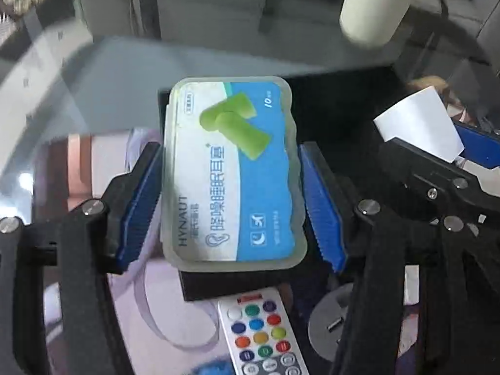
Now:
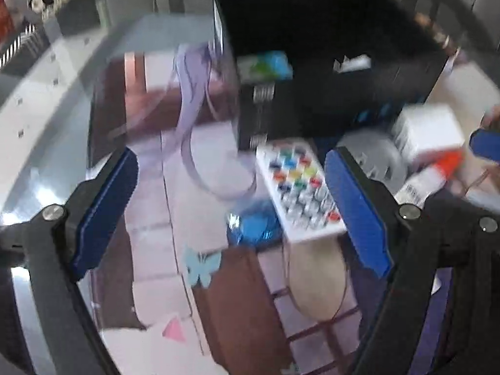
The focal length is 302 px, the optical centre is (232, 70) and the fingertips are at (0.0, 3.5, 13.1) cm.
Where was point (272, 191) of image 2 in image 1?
[233, 357]
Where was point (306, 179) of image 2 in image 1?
[273, 345]
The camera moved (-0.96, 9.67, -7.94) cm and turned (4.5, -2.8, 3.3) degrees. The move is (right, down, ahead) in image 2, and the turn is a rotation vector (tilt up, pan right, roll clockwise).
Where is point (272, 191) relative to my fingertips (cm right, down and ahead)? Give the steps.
Same point in image 1: (233, 357)
Lens distortion: too large to triangulate
Depth by eye ≈ 17.8 cm
Right of the camera ≈ 2.5 cm
Down from the camera ≈ 7.6 cm
From the fingertips = (right, down, depth) - fingertips = (2.5, 7.6, 17.8) - (0.0, 3.5, 13.1) = (2.5, 4.1, 4.7) cm
If I closed now, would that point be between the fingertips? no
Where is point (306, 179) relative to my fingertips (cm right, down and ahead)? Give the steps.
Same point in image 1: (273, 345)
Lens distortion: too large to triangulate
Depth by eye ≈ 18.5 cm
Right of the camera ≈ 4.9 cm
Down from the camera ≈ 7.1 cm
From the fingertips = (right, down, depth) - fingertips = (4.9, 7.1, 18.5) - (0.0, 3.5, 13.1) = (4.9, 3.6, 5.4) cm
If I closed now, would that point be between the fingertips? no
